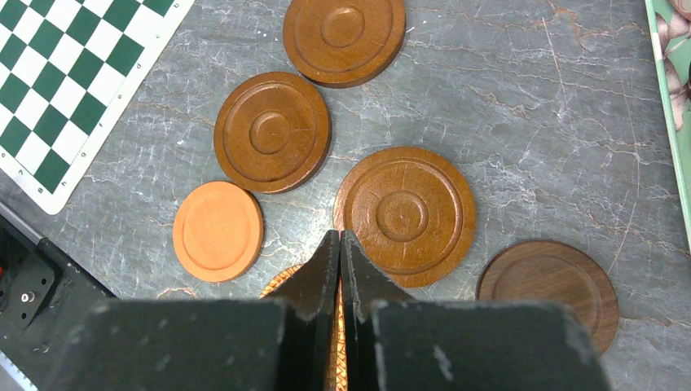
Would the gripper still be short of the ringed coaster near x=272, y=130 after advancing 9.5 cm in the direction it points? Return a boolean. -> true
By how much should the gripper move forward to bring its tips level with the orange coaster near x=219, y=223? Measure in centimeters. -> Moving straight along its axis, the tool tip reaches the level of the orange coaster near x=219, y=223 after 9.9 cm.
Ignoring left-right and up-down, how far ahead of the fingers along the approach axis is the dark brown coaster near x=404, y=205? Measure in centimeters. -> Ignoring sideways offset, the dark brown coaster near x=404, y=205 is ahead of the fingertips along the gripper's pointing direction by 8.9 cm.
to reach the dark brown coaster near x=404, y=205 do the jaws go right? Return a boolean. -> true
